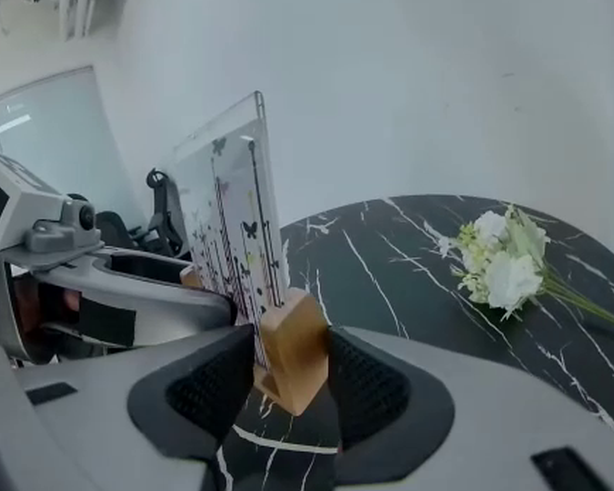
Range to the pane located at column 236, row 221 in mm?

92

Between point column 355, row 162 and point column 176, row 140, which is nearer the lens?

point column 355, row 162

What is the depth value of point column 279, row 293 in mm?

88

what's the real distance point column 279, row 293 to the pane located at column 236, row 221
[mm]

37

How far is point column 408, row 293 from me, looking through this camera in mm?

285

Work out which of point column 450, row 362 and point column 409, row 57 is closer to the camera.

point column 450, row 362

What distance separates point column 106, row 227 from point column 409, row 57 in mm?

1215

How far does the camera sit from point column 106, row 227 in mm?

696

